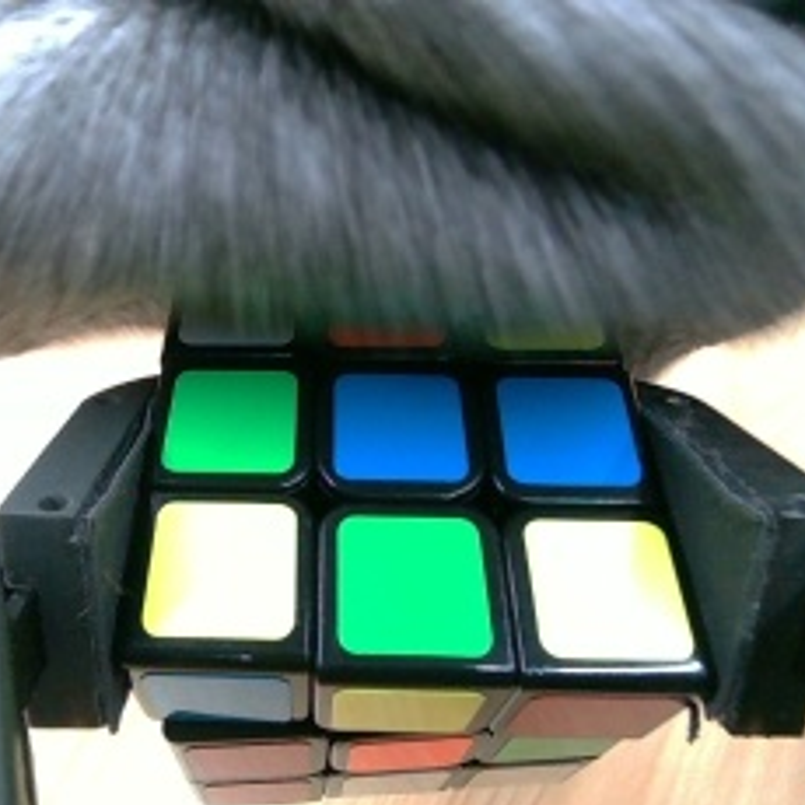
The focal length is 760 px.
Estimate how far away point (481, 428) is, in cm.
9.1
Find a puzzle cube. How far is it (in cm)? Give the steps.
Position in the image: (400, 526)
Edges: (138, 560), (680, 560)
Size in pixels = 680 - 138 = 542 px
Physical size: about 5.6 cm
Distance = focal length * physical size / size in pixels = 760 * 5.6 / 542 = 7.9 cm
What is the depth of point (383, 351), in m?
0.097
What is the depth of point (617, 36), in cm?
6.7
